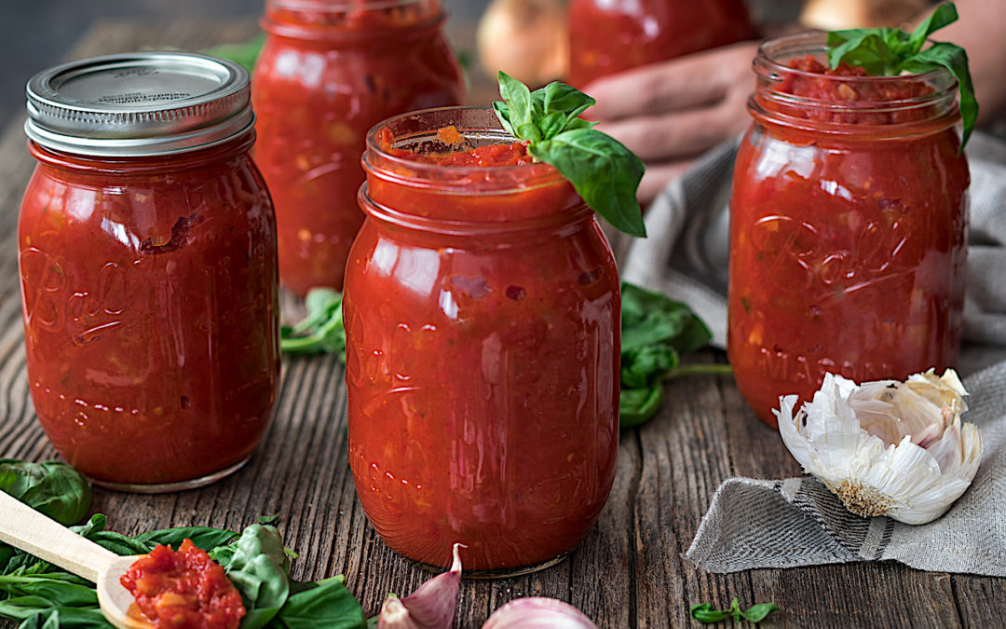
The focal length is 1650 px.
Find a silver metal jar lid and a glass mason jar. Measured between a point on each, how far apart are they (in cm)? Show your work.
Silver metal jar lid: pixel (139, 104), depth ≈ 51.5 cm
Glass mason jar: pixel (477, 353), depth ≈ 47.7 cm
Gap in the image plane ≈ 13.1 cm
Depth gap = 51.5 - 47.7 = 3.8 cm
Distance = √(gap in the image plane² + depth gap²) = √(13.1² + 3.8²) = 13.6 cm
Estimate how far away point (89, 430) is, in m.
0.541
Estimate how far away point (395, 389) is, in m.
0.491
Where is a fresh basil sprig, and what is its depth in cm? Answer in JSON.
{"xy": [576, 148], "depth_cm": 46.5}
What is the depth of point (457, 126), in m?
0.518
